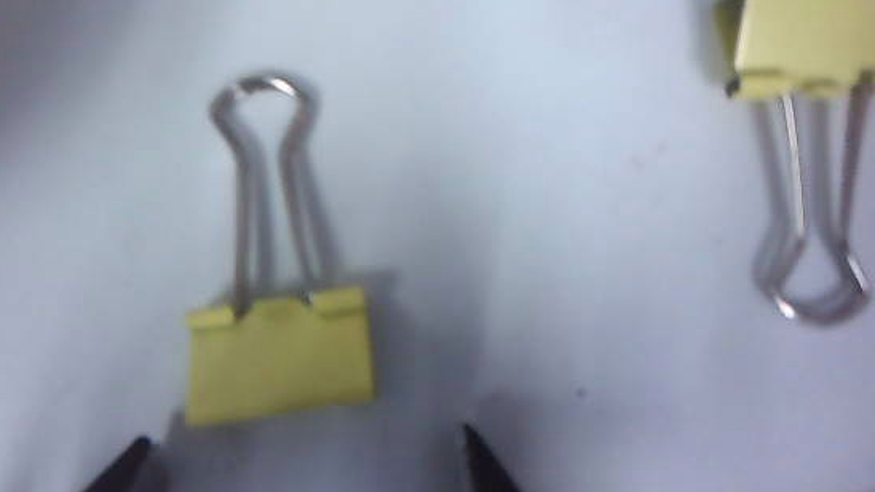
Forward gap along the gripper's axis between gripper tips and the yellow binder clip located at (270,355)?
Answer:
The yellow binder clip located at (270,355): 7 mm.
